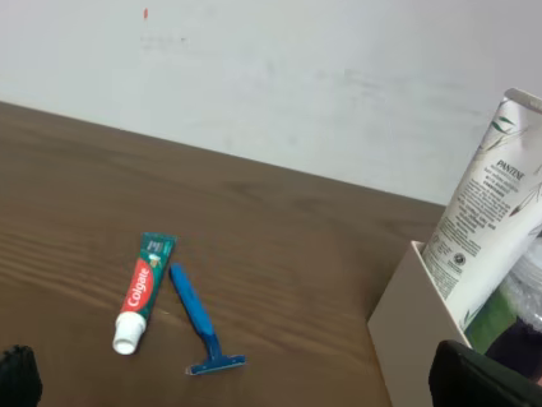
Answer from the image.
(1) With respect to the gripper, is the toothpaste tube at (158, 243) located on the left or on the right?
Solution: left
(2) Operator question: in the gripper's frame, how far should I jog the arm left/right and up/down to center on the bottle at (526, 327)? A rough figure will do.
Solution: right 19 centimetres and down 10 centimetres
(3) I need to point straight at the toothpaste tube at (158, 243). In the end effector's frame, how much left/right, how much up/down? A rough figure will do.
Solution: left 6 centimetres and down 12 centimetres
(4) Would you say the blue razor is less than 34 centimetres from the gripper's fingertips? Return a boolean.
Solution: true
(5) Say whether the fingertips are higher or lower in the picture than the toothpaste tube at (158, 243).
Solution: lower
